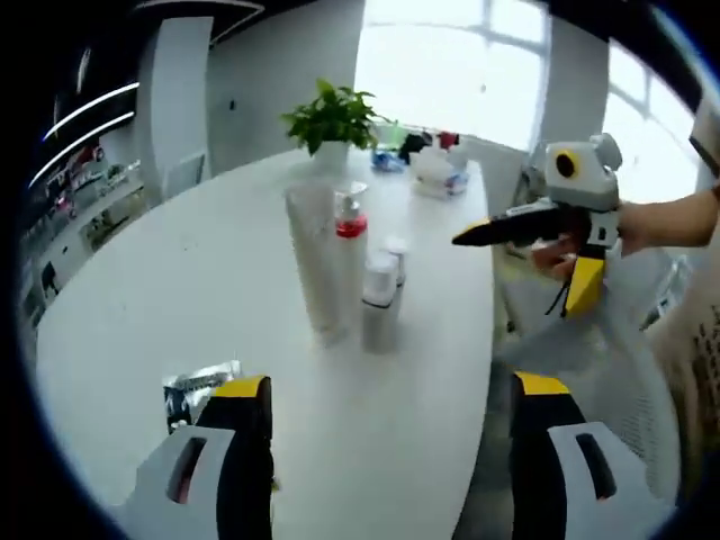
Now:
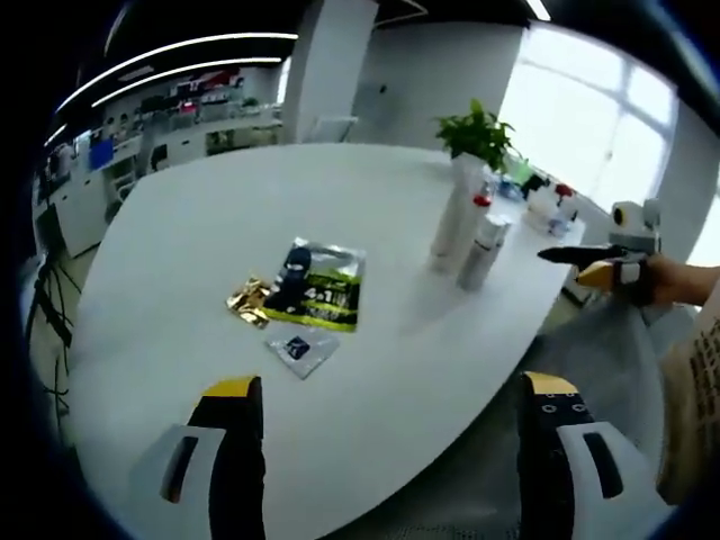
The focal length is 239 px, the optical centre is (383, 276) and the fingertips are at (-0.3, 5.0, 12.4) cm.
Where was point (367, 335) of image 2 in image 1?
[291, 483]
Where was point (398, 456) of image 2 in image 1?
out of view
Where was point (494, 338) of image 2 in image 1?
[442, 405]
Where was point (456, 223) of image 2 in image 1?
[326, 282]
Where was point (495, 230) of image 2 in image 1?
[386, 278]
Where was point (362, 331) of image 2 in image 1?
[285, 485]
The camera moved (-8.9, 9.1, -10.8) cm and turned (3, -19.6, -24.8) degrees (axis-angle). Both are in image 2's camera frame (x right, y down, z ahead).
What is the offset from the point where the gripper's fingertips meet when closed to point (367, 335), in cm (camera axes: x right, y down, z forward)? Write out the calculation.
Match in image 1: (291, 483)
Lens distortion: too large to triangulate
Depth by eye ≈ 26.8 cm
Right of the camera ≈ -1.8 cm
Down from the camera ≈ 6.8 cm
From the fingertips = (right, down, depth) − fingertips = (-1.8, 6.8, 26.8) − (-0.3, 5.0, 12.4) = (-1.5, 1.8, 14.4) cm
Between the fingers? no
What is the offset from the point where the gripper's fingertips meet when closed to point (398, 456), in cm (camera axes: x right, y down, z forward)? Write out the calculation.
Match in image 1: out of view, so can't triangulate
Depth by eye ≈ 16.9 cm
Right of the camera ≈ 1.4 cm
Down from the camera ≈ 16.1 cm
From the fingertips = (right, down, depth) − fingertips = (1.4, 16.1, 16.9) − (-0.3, 5.0, 12.4) = (1.7, 11.1, 4.5) cm
Between the fingers? no
